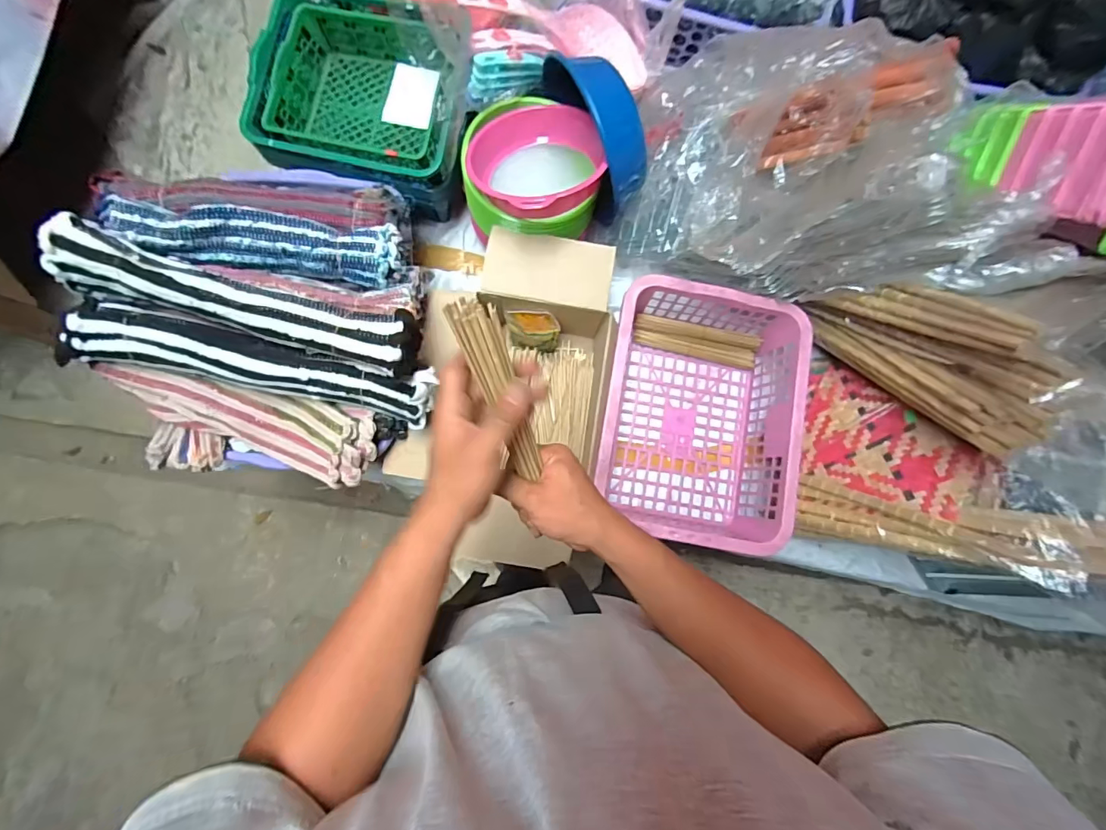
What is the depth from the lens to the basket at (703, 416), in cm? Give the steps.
Opposite edges: (729, 288), (687, 544)
True span parallel to the image plane ≈ 44.2 cm
Span in the image = √((729 − 687)² + (544 − 288)²) = 259 px
Focal length ≈ 470 px
Distance = focal length × true span / span in the image = 470 × 44.2 / 259 = 80.2 cm
